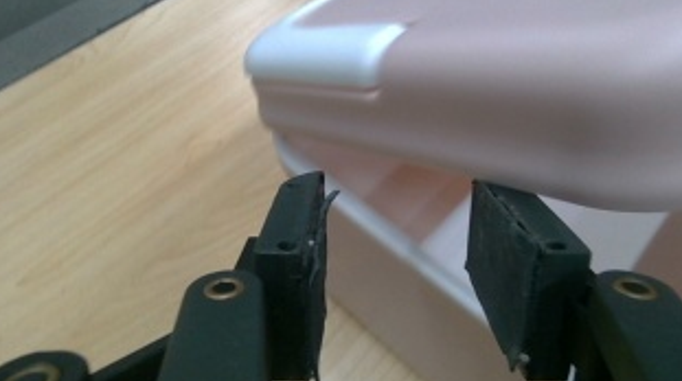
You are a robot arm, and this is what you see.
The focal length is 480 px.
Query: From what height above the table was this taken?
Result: It's 264 mm up.
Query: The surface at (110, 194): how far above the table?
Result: It's 0 mm up.
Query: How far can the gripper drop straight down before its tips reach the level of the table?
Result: I'd estimate 167 mm.
